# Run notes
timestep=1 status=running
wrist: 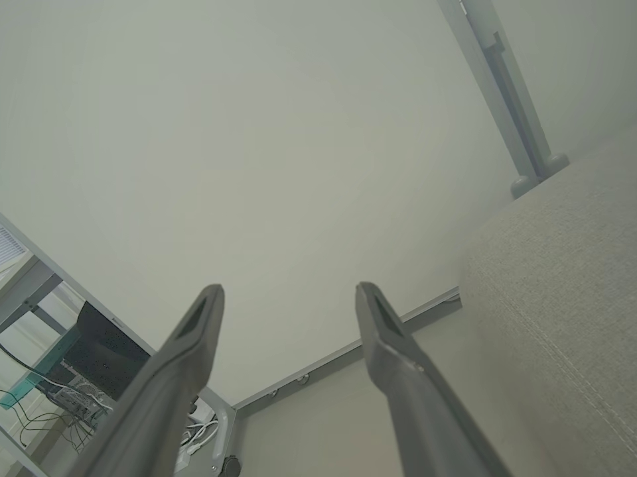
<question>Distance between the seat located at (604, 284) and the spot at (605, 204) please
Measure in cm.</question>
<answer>roughly 10.5 cm</answer>
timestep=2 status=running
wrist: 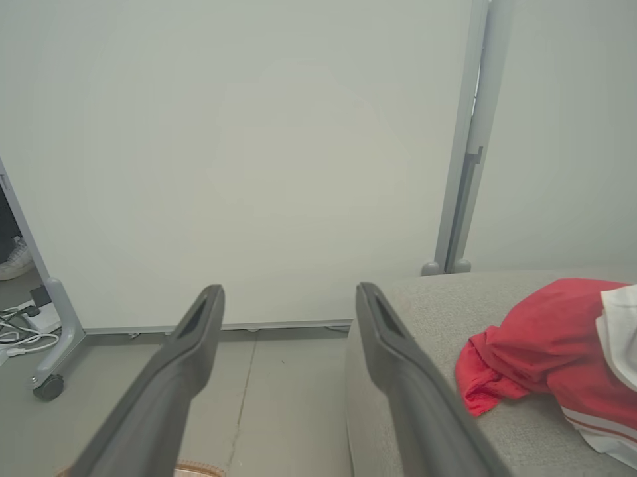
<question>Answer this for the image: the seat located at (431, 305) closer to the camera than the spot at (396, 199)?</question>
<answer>yes</answer>
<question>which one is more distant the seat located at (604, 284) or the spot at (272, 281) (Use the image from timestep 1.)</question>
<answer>the spot at (272, 281)</answer>
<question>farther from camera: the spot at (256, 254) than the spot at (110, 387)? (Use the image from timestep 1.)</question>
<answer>no</answer>
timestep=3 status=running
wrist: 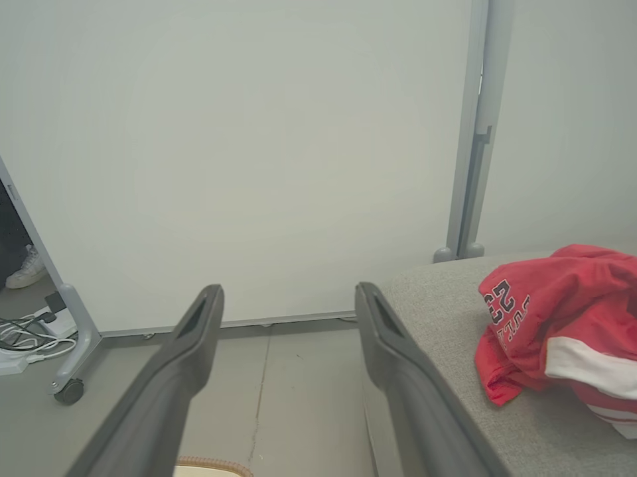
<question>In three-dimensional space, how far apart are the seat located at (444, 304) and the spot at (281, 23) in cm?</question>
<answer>roughly 54.8 cm</answer>
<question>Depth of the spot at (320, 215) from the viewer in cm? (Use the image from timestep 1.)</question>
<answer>roughly 72.5 cm</answer>
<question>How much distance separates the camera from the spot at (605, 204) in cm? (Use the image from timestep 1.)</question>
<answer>roughly 34.0 cm</answer>
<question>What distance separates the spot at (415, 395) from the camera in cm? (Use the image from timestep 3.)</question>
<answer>roughly 6.8 cm</answer>
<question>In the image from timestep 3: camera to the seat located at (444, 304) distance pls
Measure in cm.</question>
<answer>roughly 42.5 cm</answer>
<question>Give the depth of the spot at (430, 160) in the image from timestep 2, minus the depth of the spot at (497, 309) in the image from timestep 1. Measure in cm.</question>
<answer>35.9 cm</answer>
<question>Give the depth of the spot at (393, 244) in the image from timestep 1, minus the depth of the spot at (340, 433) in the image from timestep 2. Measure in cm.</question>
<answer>11.6 cm</answer>
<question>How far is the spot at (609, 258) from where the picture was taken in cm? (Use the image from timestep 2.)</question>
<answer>roughly 84.4 cm</answer>
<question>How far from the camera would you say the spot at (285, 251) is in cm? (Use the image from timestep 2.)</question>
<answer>roughly 78.4 cm</answer>
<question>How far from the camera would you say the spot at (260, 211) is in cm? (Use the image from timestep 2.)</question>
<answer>roughly 73.9 cm</answer>
